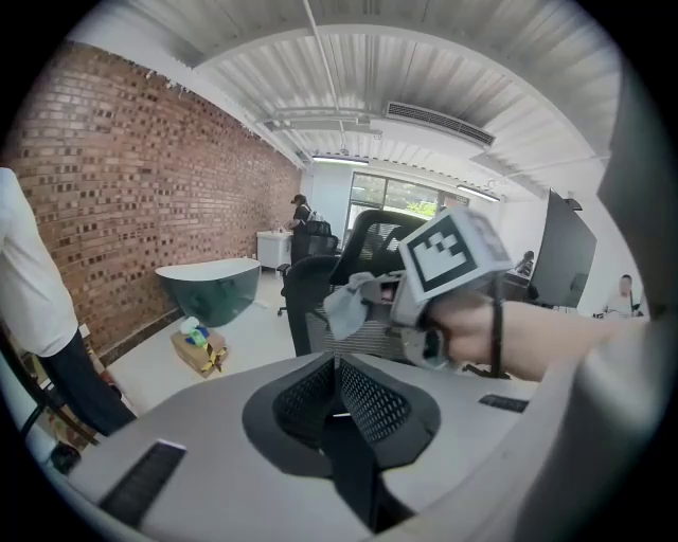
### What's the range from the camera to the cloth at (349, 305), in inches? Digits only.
10.1

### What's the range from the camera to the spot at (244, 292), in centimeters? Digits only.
162.8

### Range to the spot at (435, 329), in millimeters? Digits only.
140

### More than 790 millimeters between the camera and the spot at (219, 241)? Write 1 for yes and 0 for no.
1

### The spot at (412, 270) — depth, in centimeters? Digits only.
14.1

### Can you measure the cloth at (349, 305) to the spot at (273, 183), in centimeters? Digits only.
320.5

